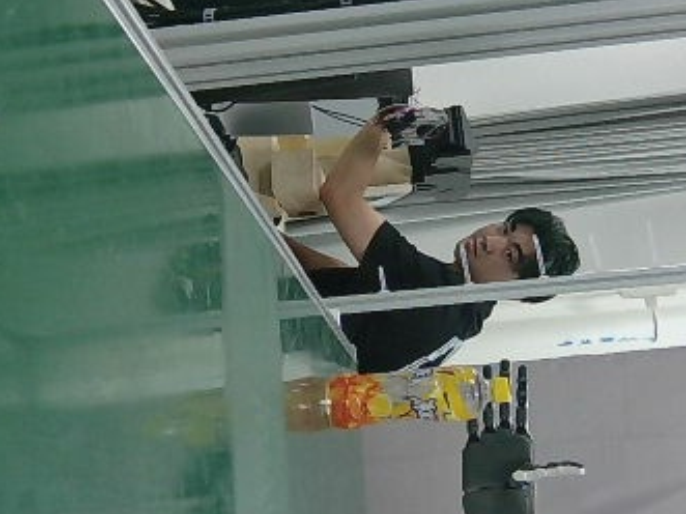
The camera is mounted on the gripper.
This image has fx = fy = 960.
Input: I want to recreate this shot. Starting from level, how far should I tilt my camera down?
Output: 5°
